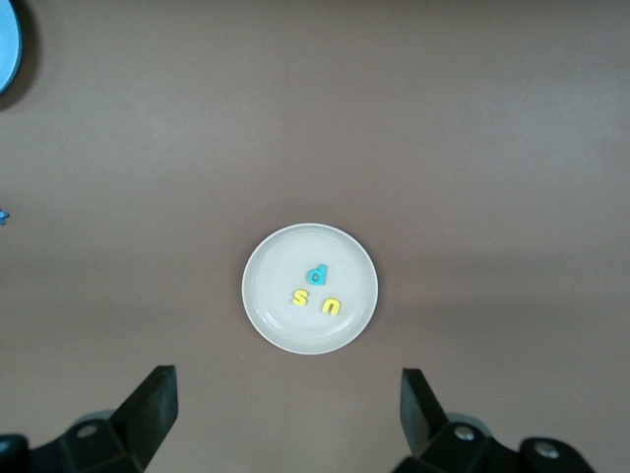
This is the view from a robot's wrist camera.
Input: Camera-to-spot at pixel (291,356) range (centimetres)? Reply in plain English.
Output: It's roughly 59.8cm from the lens.
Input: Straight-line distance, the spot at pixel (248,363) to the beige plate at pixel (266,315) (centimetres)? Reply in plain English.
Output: They're about 8.9cm apart.
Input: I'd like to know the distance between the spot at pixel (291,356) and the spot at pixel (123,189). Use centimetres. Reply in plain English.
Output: approx 35.8cm
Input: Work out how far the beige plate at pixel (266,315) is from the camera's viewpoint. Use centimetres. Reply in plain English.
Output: 57.8cm or so.
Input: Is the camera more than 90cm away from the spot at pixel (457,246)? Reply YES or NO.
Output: NO.
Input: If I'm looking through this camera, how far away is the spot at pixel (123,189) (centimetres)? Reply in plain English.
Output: Roughly 56.1cm.
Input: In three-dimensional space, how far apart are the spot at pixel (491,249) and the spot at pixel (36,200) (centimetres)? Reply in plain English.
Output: Around 68.4cm.
